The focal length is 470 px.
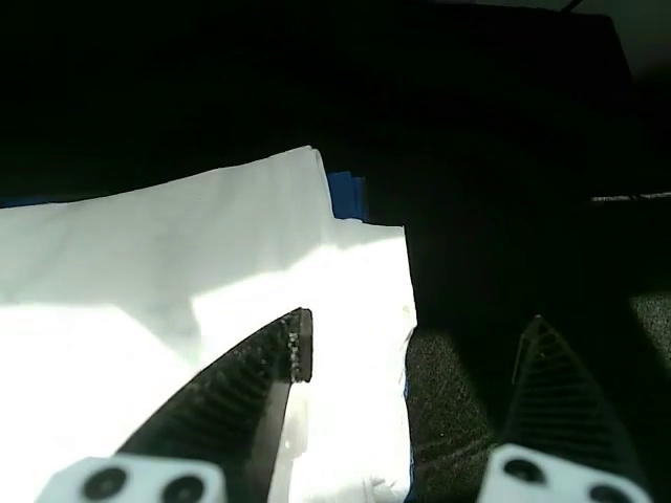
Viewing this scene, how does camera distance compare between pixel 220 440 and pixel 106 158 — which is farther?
pixel 106 158

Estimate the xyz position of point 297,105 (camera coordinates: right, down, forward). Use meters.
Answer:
(-0.020, -0.086, 0.293)

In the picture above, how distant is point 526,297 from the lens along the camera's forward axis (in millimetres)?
301

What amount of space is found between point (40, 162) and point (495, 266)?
0.869 ft

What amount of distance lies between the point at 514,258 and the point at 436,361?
0.086m

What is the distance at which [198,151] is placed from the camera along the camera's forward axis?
0.882 ft

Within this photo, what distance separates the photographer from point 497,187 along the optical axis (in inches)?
12.44

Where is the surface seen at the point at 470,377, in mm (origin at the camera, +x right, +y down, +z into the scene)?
(82, 78, 281)

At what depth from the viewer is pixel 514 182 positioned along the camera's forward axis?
12.61 inches

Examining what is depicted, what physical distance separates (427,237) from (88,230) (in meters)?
0.187

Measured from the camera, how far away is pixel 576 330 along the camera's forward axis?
0.303 m

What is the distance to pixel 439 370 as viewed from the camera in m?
0.277

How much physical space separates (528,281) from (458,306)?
5.3 centimetres

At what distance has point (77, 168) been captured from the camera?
0.249 meters

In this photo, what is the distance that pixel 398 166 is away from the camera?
0.301 meters

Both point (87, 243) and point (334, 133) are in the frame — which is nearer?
point (87, 243)

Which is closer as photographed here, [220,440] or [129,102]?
[220,440]

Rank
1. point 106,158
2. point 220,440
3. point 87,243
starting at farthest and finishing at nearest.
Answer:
1. point 106,158
2. point 87,243
3. point 220,440

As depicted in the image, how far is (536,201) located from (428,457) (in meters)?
0.179

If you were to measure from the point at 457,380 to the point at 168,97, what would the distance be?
0.233 meters

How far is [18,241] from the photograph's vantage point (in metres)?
0.180

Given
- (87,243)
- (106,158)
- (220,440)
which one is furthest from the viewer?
(106,158)

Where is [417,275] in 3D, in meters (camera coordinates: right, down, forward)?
(0.053, 0.018, 0.287)
